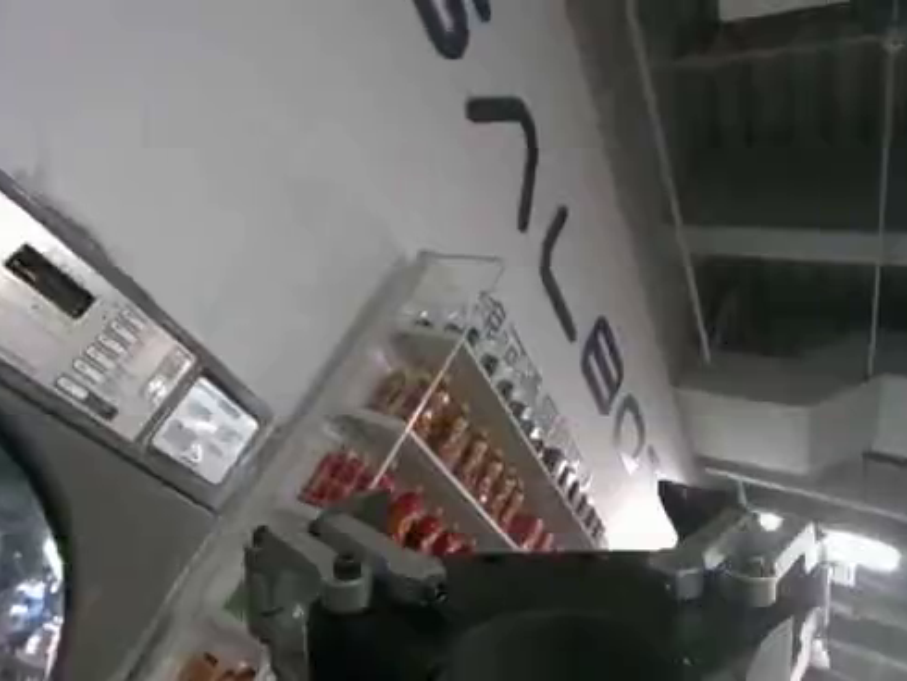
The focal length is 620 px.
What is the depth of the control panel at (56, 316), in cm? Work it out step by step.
Real size ~ 10.6 cm
Edges: (14, 368), (94, 270)
Size in the image = sqrt((94 - 14)**2 + (368 - 270)**2) = 127 px
Distance from the camera = focal length * real size / size in the image = 620 * 10.6 / 127 = 51.7 cm
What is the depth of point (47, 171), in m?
1.223
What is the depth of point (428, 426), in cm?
193.5
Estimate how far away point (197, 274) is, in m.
1.520
